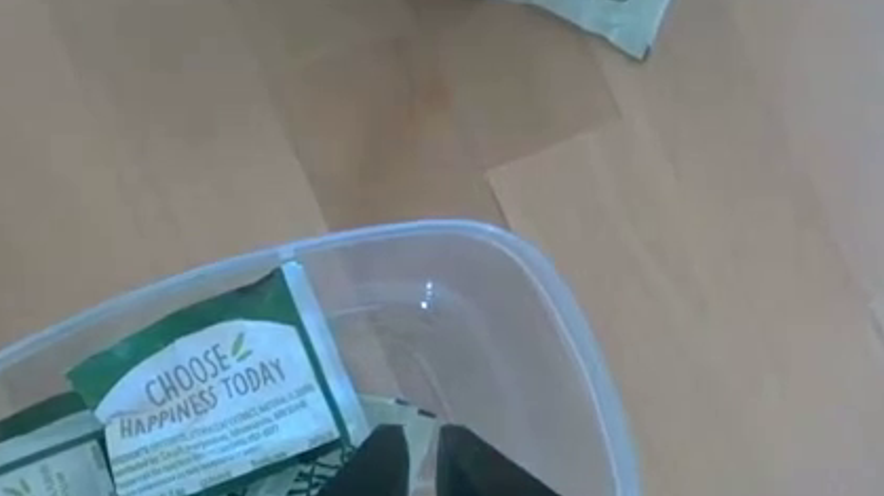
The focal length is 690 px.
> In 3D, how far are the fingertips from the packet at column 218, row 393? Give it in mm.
Approximately 50 mm
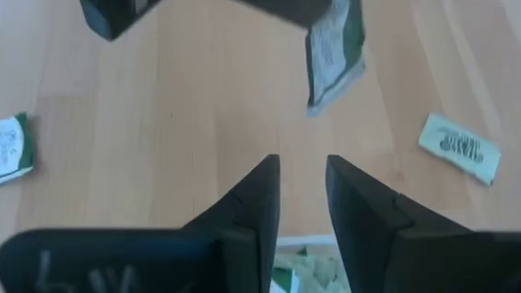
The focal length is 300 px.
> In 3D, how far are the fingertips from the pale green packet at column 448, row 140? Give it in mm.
Approximately 188 mm
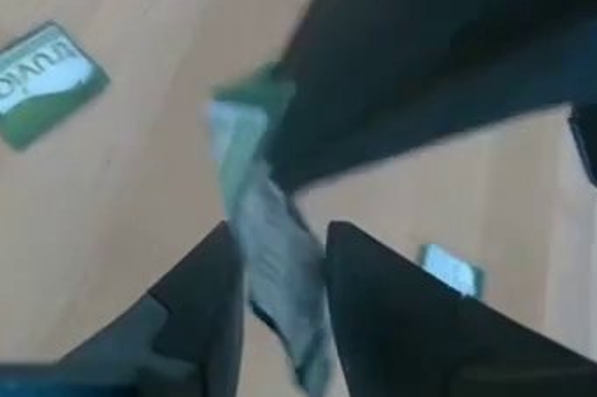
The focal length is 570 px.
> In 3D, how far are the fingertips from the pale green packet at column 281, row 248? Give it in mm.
Approximately 16 mm
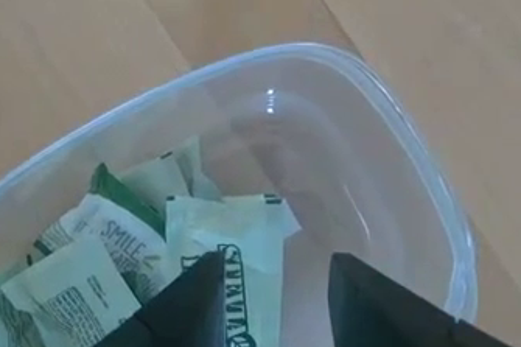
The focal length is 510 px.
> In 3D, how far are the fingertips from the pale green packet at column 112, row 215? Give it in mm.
Approximately 60 mm
